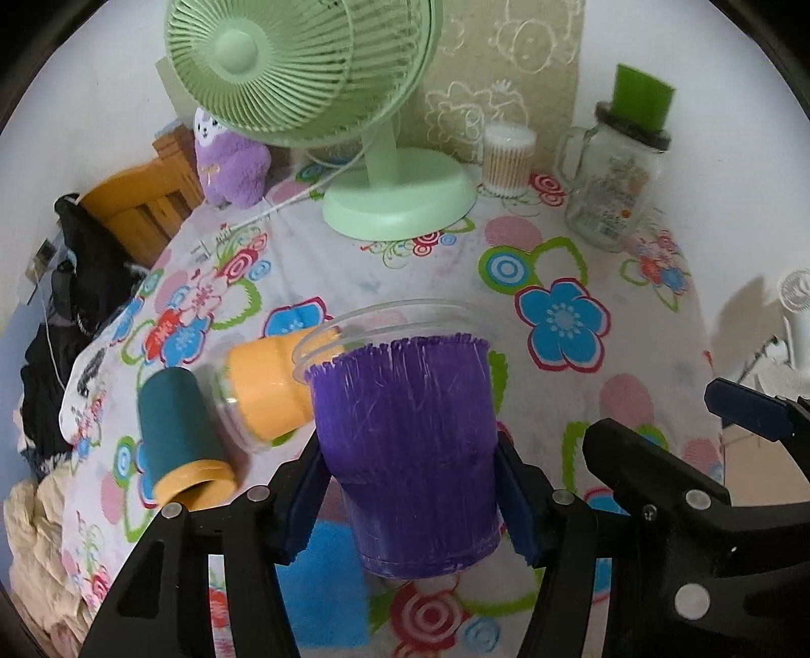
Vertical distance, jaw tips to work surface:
2.9 inches
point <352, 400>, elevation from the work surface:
4.9 inches
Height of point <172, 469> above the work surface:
2.2 inches
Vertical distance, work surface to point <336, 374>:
5.0 inches
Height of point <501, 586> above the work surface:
0.0 inches
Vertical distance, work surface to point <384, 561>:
4.1 inches
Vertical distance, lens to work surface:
8.1 inches
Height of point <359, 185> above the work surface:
0.9 inches
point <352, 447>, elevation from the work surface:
4.7 inches
